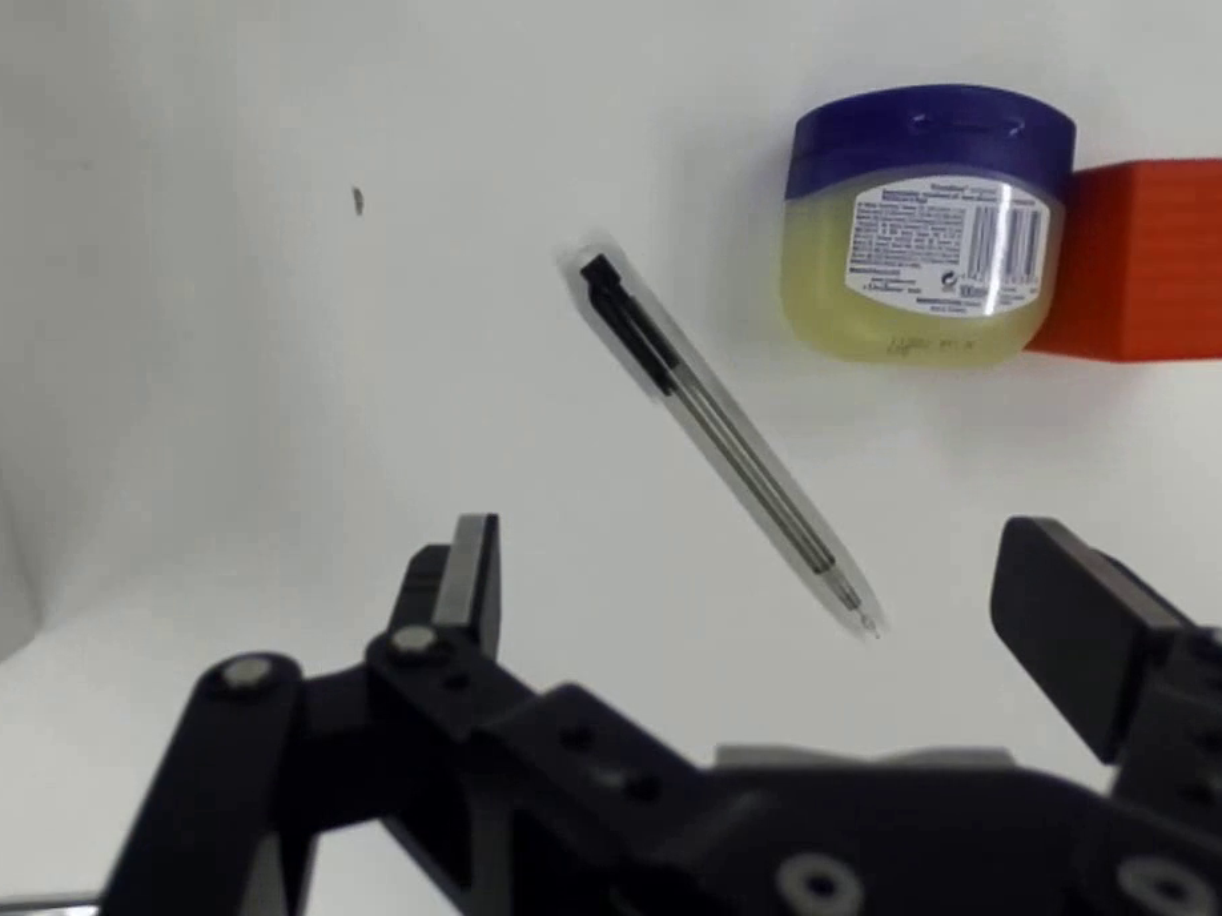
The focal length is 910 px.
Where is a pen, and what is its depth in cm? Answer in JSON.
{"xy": [840, 587], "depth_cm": 28.9}
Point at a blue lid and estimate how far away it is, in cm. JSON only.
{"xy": [965, 125], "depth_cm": 22.3}
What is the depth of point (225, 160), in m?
0.26
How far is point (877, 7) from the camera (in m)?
0.26
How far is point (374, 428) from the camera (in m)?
0.27
